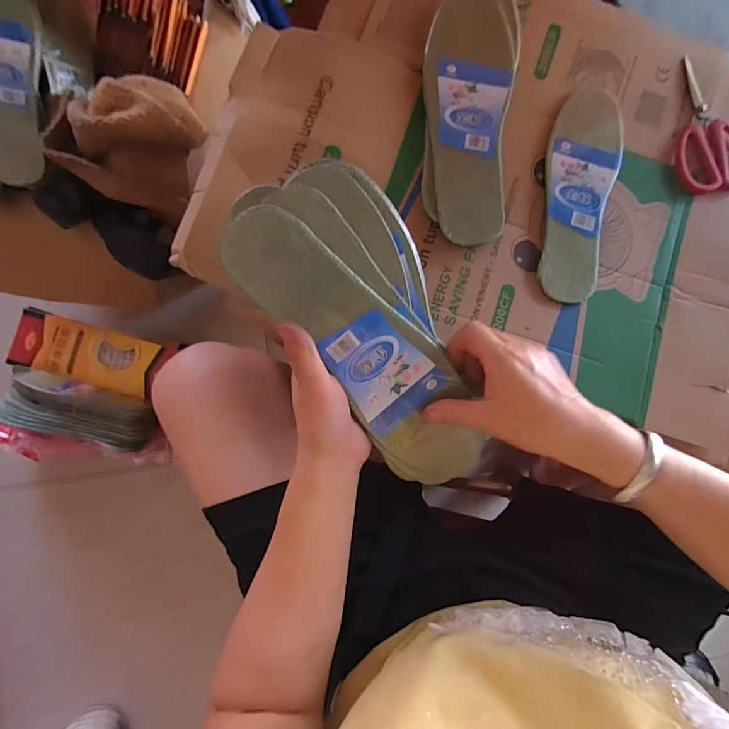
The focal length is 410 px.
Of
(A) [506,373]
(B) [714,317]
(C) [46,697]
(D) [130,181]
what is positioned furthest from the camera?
(C) [46,697]

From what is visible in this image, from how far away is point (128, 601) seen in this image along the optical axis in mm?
973

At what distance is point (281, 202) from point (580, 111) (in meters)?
0.32

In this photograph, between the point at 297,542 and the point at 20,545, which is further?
the point at 20,545

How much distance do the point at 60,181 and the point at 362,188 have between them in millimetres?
450

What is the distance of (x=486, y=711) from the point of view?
0.22 meters

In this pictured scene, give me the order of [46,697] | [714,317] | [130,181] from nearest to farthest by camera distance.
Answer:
[714,317] → [130,181] → [46,697]

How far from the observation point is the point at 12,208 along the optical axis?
0.62 metres

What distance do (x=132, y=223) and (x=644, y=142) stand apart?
633 millimetres

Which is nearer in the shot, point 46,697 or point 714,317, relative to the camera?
point 714,317

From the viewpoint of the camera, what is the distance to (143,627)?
3.209 ft

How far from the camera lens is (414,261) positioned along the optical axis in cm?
32.7

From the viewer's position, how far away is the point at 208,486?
0.45m

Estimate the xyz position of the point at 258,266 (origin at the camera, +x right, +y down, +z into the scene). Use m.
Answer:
(-0.072, -0.069, 0.292)

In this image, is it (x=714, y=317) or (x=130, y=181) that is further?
(x=130, y=181)

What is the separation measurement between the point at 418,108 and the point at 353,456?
0.34m

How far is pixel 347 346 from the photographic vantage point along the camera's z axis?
316mm

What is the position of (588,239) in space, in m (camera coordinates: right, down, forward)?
(0.223, -0.124, 0.389)

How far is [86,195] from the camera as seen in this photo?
0.56 metres

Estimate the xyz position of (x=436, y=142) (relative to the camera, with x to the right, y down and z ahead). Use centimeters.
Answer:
(7.1, -21.3, 38.9)

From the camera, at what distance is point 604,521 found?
0.49 metres

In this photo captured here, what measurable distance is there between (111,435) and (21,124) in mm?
468

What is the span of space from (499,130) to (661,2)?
0.95m
